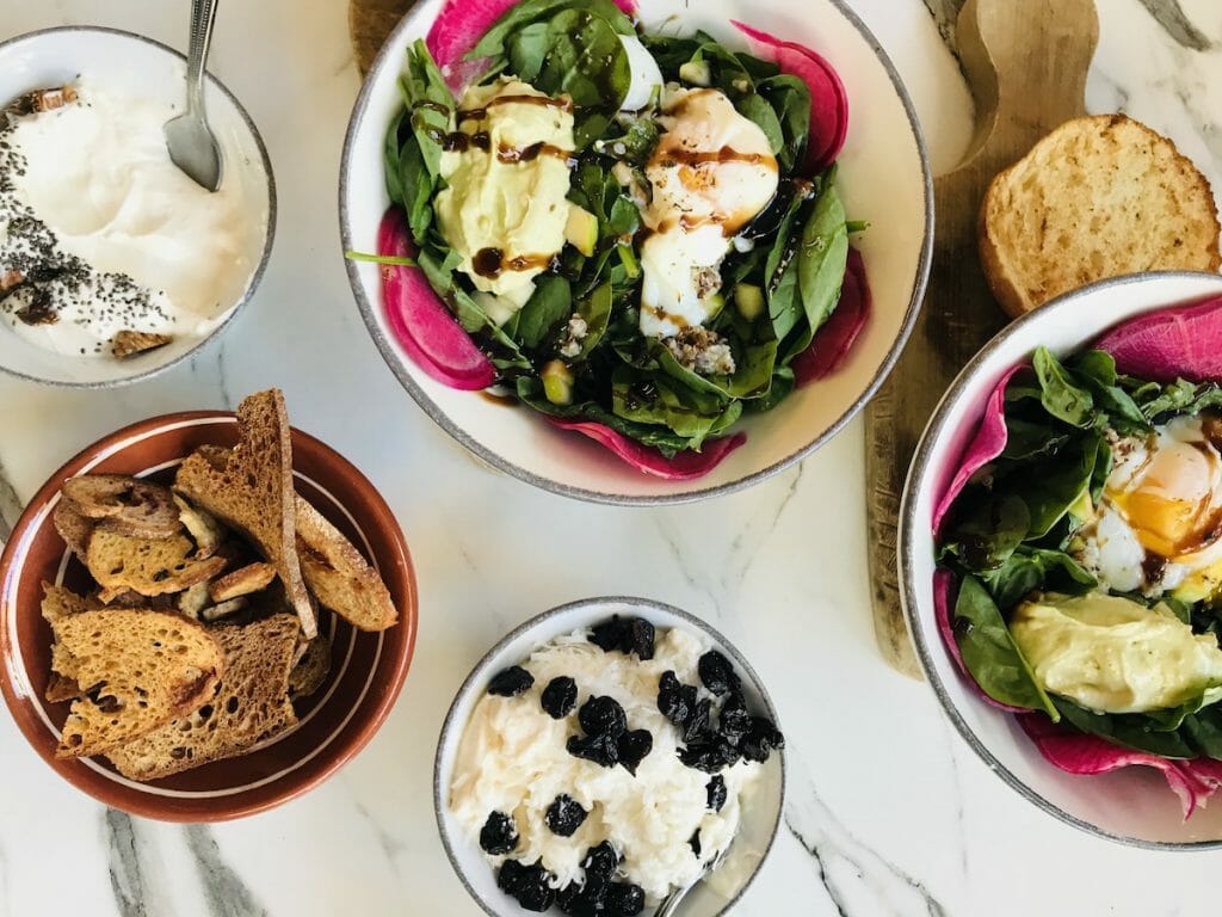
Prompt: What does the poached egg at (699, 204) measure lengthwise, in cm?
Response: about 8.9 cm

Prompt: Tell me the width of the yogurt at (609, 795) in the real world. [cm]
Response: about 10.7 cm

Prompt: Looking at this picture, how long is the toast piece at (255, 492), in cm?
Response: about 8.5 cm

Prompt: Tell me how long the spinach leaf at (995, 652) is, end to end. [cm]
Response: about 5.8 cm

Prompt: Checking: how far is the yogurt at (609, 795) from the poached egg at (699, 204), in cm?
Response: about 22.1 cm

